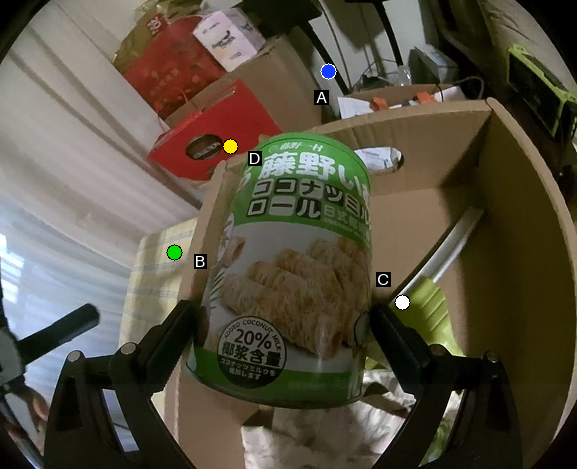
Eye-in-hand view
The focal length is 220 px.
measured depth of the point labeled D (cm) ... 50.4
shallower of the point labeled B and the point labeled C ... point labeled C
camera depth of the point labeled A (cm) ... 67.3
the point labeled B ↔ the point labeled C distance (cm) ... 32.5
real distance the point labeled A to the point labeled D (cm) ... 55.5
